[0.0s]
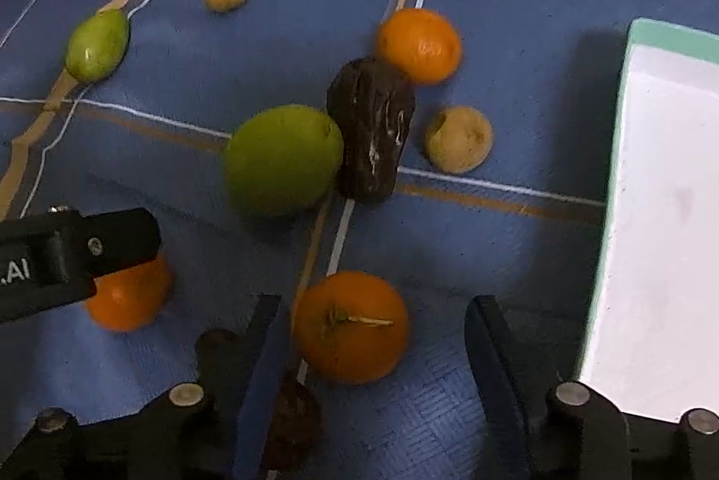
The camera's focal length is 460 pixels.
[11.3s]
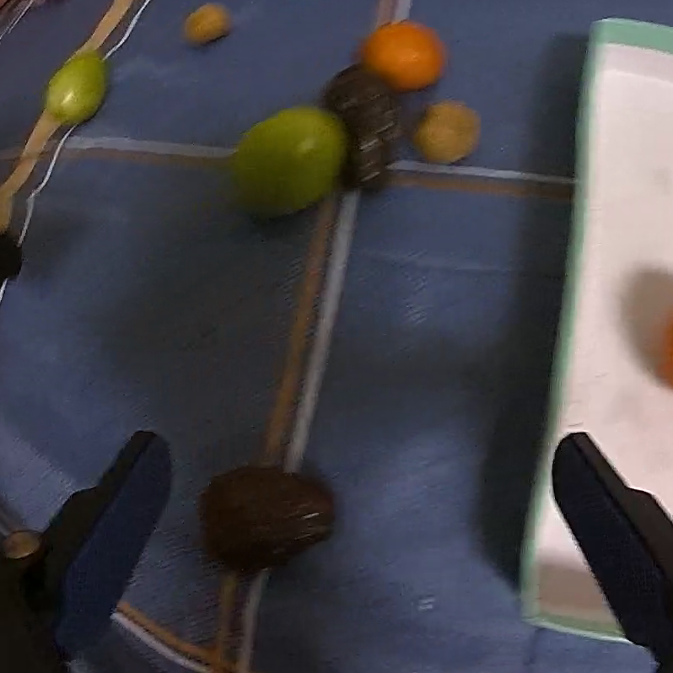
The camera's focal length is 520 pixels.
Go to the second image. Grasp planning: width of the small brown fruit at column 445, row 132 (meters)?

roughly 0.025m

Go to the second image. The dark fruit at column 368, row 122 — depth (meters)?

Close to 0.193m.

